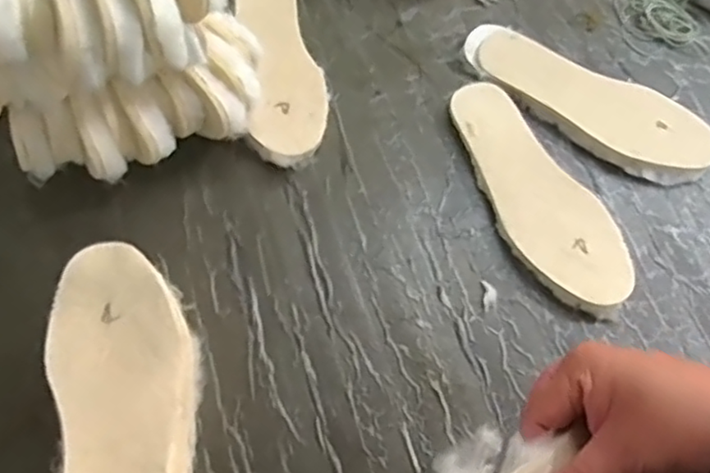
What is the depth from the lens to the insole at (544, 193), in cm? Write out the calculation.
Edges: (449, 99), (626, 301)
Actual span across the view ≈ 25.5 cm
Span in pixels = √((626 - 449)² + (301 - 99)²) = 269 px
Focal length ≈ 650 px
Distance = focal length × actual span / span in pixels = 650 × 25.5 / 269 = 61.6 cm
